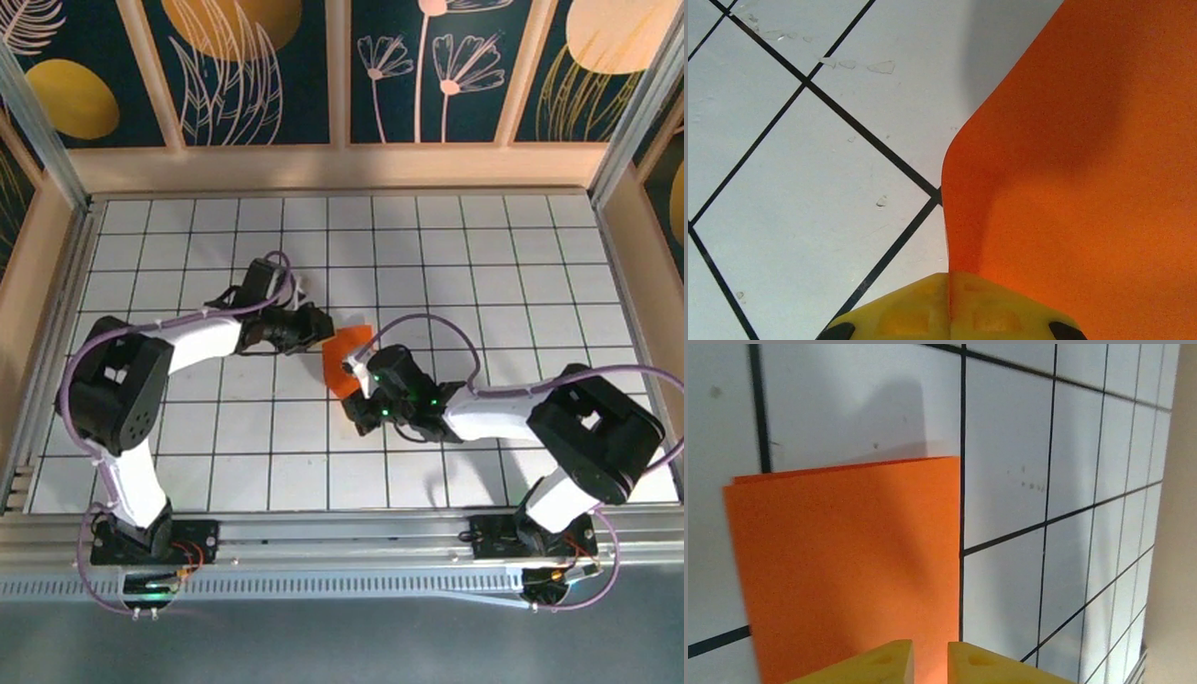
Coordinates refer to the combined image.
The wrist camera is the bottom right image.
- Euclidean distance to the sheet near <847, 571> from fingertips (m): 0.052
